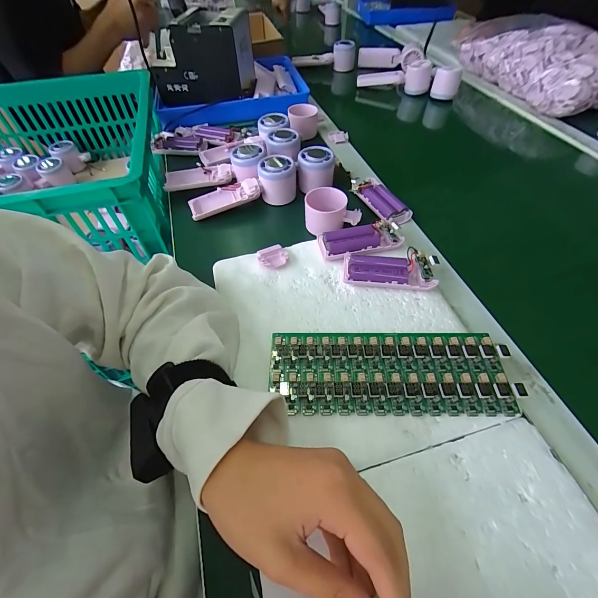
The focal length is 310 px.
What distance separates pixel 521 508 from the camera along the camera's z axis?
0.23m

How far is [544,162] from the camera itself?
69.6 cm

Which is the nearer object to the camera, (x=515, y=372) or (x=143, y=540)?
(x=143, y=540)

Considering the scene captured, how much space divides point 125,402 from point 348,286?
0.29m

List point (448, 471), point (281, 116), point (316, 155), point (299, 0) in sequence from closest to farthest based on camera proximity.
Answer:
point (448, 471) < point (316, 155) < point (281, 116) < point (299, 0)

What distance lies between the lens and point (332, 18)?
1095 millimetres

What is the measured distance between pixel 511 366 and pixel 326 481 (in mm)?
244

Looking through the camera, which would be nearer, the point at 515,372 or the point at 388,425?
the point at 388,425

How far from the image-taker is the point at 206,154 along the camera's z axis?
21.25 inches

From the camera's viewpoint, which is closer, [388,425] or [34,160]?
[388,425]

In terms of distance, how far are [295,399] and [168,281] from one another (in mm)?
166

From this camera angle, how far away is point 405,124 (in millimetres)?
780

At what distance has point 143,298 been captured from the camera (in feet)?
0.93

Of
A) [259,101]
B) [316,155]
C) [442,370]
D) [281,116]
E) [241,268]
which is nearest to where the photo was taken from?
[442,370]

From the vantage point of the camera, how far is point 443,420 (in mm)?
273

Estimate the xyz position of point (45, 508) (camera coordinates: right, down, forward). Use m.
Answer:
(-0.178, 0.147, 0.220)

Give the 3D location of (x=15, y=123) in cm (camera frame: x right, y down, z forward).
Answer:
(-60.9, -37.7, 67.3)

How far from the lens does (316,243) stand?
16.39 inches

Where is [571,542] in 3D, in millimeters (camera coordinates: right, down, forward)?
(194, 174, 221)

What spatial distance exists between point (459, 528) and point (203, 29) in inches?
30.85

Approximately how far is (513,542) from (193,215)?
0.48m

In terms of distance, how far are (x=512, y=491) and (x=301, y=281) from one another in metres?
0.27

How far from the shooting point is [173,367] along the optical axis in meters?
0.25
